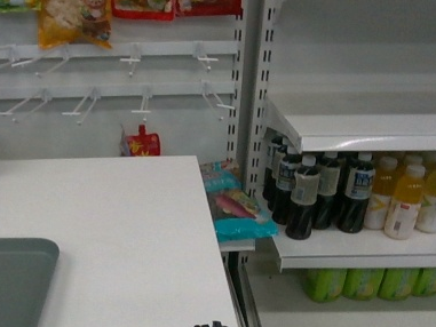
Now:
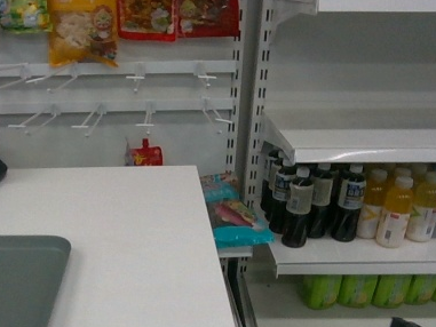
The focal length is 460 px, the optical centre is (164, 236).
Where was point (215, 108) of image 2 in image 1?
[216, 92]
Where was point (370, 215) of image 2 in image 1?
[378, 205]
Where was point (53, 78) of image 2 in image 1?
[42, 60]
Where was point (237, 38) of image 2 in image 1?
[239, 16]
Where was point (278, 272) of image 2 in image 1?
[282, 266]
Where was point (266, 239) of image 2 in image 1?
[269, 232]
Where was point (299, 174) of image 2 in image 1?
[304, 162]
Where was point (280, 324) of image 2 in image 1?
[283, 318]
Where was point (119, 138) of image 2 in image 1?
[114, 125]
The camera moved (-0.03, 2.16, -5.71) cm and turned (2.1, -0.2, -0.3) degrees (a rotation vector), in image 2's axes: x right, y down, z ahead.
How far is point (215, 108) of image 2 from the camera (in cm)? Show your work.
In image 1: (216, 92)
Lens distortion: small
Corrected for the turn = (216, 92) rotated by (-2.1, 0.2, 0.3) degrees = (218, 111)
Shift in x = 218 - 215 = 3 px, too small to triangulate
Depth by eye ≈ 125.5 cm
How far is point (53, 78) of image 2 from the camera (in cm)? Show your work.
In image 1: (42, 60)
Lens distortion: small
Corrected for the turn = (42, 60) rotated by (-2.1, 0.2, 0.3) degrees = (46, 79)
Shift in x = 46 - 53 = -7 px, too small to triangulate
Depth by eye ≈ 120.0 cm
